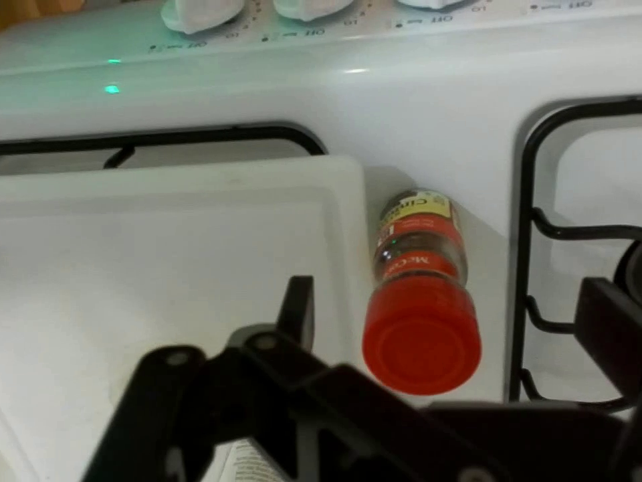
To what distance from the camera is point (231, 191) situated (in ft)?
0.80

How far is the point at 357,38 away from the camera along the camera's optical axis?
0.26 m

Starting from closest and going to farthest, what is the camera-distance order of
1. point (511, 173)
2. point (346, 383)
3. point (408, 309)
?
point (346, 383) → point (408, 309) → point (511, 173)

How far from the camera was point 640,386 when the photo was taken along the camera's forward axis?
0.397ft

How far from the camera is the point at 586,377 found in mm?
320

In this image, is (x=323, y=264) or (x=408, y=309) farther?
(x=323, y=264)

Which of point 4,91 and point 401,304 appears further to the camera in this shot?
point 4,91

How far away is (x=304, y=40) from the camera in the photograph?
26.6 cm

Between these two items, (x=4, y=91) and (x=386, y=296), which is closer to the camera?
(x=386, y=296)

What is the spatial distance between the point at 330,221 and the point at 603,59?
0.15m

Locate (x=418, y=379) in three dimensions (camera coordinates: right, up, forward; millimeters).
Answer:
(38, -54, 188)

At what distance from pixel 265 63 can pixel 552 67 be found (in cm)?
14.4

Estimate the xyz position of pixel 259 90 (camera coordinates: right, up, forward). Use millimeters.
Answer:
(-32, 79, 259)

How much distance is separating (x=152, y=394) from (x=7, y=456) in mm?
367

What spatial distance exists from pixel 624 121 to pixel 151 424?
26.4cm

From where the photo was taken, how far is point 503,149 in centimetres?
25.1

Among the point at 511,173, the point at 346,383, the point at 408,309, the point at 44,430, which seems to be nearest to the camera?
the point at 346,383

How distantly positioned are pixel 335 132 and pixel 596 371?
235 mm

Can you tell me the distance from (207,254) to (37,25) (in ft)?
0.69

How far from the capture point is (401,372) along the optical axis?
0.615 ft

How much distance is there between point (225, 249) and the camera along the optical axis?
0.856ft

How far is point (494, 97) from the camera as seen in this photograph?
9.44 inches

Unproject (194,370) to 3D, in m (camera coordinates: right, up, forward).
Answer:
(-0.026, -0.027, 0.105)
